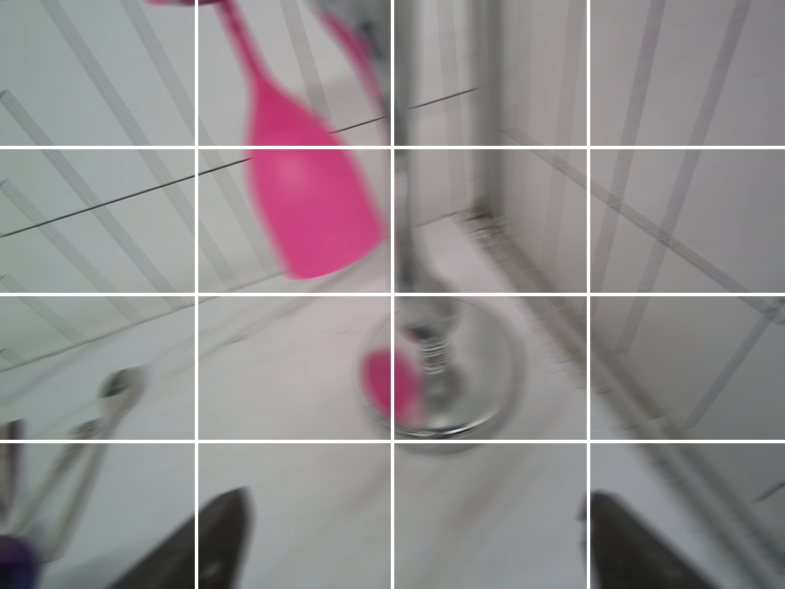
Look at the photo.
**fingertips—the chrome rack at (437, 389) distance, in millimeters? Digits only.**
201

